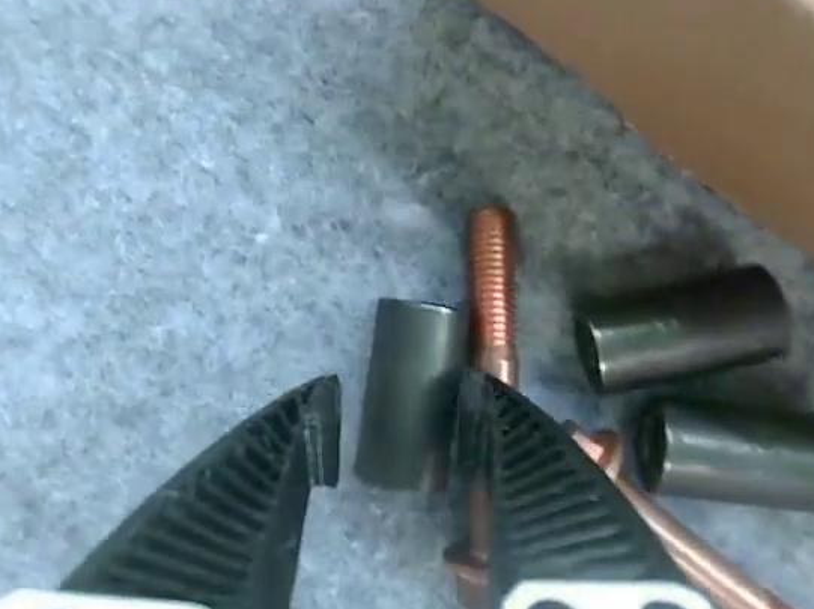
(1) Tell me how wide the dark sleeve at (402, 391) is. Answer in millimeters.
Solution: 18 millimeters
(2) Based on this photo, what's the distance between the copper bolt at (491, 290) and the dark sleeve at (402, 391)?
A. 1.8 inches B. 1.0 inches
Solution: B
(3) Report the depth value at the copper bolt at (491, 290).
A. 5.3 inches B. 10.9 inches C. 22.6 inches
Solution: A
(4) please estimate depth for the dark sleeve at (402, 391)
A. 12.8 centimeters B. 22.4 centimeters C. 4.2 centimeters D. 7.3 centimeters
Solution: A
